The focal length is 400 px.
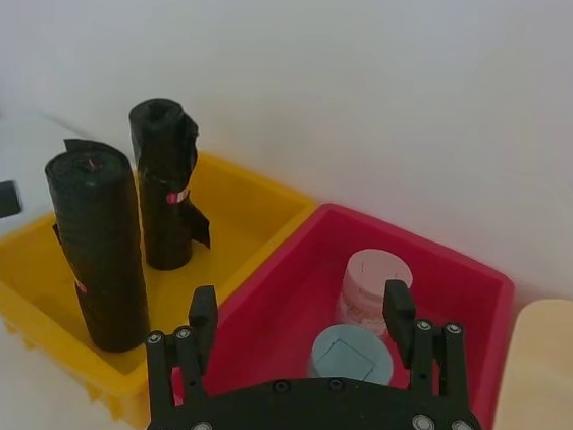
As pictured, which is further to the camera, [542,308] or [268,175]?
[268,175]

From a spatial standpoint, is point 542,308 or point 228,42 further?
point 228,42

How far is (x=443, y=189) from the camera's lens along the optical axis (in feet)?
1.127

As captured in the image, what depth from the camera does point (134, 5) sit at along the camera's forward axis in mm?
428

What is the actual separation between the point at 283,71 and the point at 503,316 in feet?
0.907

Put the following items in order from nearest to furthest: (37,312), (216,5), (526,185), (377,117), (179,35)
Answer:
(37,312), (526,185), (377,117), (216,5), (179,35)

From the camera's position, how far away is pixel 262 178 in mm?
423

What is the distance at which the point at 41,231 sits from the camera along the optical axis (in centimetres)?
33.4

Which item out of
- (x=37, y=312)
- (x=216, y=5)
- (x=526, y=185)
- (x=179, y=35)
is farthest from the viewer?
(x=179, y=35)

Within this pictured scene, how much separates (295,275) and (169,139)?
16.1 centimetres

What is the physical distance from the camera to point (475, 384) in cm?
25.8

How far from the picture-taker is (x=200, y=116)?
1.490 ft

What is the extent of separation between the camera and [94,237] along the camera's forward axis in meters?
0.242

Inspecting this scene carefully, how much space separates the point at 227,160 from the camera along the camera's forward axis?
461 mm

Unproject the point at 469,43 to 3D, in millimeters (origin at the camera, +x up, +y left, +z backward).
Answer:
(122, -130, -281)

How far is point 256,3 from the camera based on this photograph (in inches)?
13.89

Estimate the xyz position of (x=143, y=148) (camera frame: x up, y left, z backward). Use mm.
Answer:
(52, 111, -308)

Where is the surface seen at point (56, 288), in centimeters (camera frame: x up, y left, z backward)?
(-6.6, 20.6, -35.7)

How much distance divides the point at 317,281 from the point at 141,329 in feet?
0.552

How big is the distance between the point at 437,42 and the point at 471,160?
3.76 inches

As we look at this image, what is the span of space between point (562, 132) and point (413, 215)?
0.438ft

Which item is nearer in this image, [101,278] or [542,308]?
[101,278]

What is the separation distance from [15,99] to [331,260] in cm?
60.2
